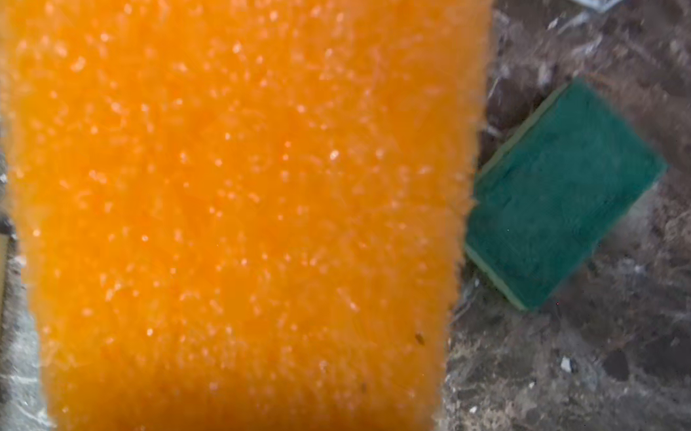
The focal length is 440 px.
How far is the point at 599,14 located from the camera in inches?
13.08

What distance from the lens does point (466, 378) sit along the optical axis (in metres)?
0.297

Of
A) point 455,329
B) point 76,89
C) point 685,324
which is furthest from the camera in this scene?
point 685,324

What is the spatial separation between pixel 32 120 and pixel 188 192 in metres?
0.020

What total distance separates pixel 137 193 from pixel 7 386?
27.8 cm

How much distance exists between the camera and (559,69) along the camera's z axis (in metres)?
0.324

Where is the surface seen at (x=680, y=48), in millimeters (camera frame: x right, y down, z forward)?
(210, -105, 342)

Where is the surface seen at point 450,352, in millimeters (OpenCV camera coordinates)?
(59, 77, 297)

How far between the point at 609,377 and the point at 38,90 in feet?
1.131

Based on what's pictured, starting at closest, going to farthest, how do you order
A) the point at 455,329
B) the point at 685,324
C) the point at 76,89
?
the point at 76,89 → the point at 455,329 → the point at 685,324

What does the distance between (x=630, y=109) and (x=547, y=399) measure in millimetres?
180

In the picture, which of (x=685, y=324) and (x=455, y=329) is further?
(x=685, y=324)

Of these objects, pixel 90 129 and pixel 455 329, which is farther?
pixel 455 329

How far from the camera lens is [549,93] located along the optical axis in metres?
0.321

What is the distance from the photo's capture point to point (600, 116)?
0.302 meters

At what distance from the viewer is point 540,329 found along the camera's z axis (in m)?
0.309

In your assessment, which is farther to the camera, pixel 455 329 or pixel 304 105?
pixel 455 329

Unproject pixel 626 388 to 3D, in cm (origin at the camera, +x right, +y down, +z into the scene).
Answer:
(16.0, 9.4, 31.8)

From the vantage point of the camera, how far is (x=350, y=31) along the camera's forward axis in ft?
0.165

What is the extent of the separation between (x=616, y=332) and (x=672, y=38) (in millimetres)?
184

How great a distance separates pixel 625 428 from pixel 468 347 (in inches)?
3.90

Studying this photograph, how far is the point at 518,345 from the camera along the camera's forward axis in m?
0.305

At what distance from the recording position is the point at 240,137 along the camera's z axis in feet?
0.168
